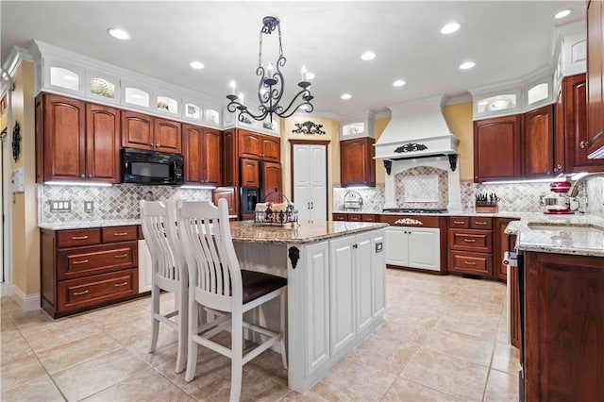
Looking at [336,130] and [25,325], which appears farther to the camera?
[336,130]

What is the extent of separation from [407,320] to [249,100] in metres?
4.05

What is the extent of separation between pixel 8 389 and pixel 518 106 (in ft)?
19.6

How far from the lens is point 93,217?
12.3 ft

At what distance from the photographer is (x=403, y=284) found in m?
4.06

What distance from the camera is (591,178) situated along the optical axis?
3209mm

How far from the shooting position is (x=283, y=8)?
8.51ft

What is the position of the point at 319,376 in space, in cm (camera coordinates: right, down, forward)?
(11, 113, 193)

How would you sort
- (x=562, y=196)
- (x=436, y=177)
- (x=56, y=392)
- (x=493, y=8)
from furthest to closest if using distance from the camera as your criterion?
(x=436, y=177) > (x=562, y=196) > (x=493, y=8) > (x=56, y=392)

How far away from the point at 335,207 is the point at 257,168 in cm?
180

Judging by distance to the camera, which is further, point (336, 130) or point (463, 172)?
point (336, 130)

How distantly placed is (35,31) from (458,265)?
18.5 ft

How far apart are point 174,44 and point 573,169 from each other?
3.99 m

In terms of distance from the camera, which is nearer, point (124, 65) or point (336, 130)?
point (124, 65)

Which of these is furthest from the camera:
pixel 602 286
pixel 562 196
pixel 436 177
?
pixel 436 177

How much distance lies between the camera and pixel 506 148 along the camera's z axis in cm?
434

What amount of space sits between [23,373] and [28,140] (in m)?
2.46

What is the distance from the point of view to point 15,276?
3551 mm

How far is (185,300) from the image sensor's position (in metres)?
2.06

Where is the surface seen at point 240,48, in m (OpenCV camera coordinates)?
(-0.67, -1.64, 3.26)

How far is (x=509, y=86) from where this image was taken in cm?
433

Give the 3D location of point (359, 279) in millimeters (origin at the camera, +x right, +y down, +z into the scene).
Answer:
(441, 609, 2336)

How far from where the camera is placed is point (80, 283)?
10.1ft
